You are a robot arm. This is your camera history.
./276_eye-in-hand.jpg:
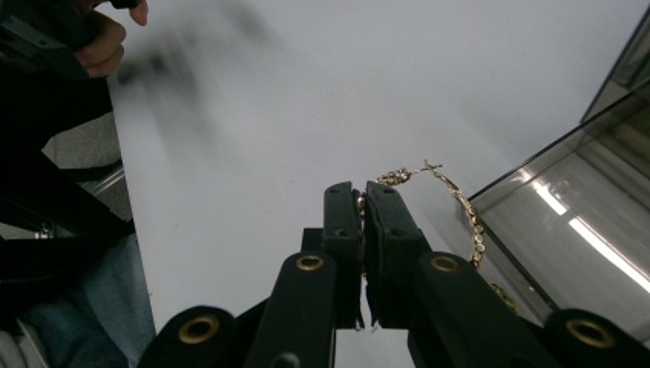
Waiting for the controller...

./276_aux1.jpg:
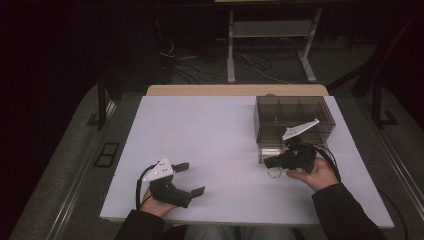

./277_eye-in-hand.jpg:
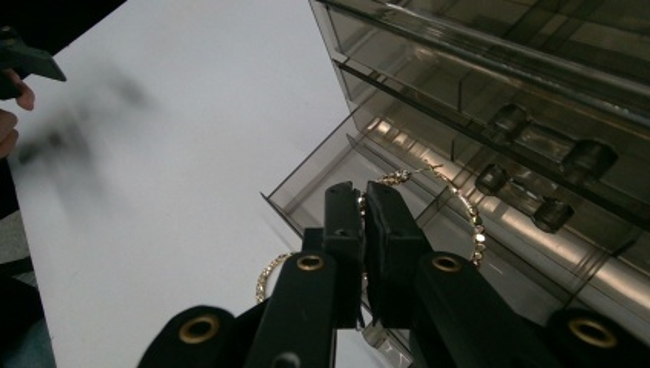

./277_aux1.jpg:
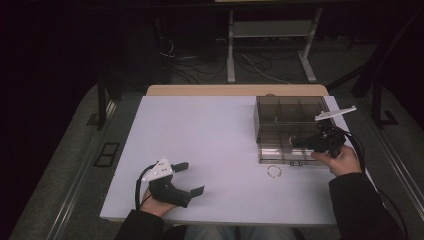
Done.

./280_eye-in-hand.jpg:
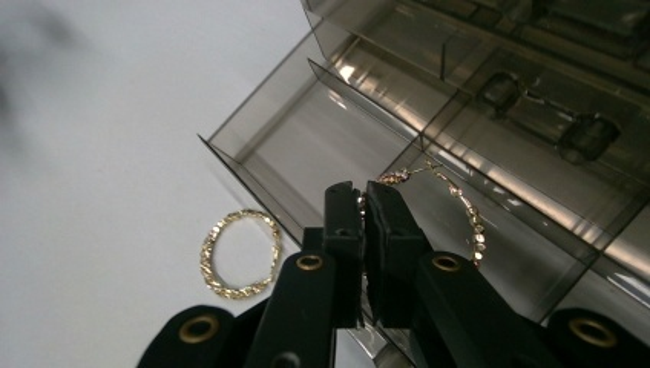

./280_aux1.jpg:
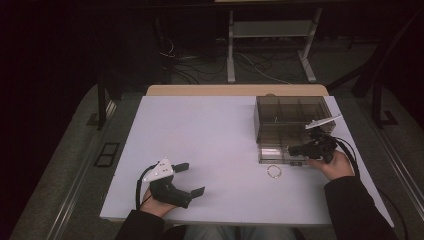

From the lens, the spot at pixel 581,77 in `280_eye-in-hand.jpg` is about 76 mm away.
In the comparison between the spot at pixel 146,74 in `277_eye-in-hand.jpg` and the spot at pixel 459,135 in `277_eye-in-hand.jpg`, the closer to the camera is the spot at pixel 459,135 in `277_eye-in-hand.jpg`.
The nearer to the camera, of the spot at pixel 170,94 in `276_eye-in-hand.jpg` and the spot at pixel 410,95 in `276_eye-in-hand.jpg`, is the spot at pixel 410,95 in `276_eye-in-hand.jpg`.
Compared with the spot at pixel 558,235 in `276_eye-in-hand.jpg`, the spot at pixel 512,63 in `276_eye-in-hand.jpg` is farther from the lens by 46 mm.
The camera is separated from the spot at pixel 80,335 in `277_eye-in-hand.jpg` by 233 mm.
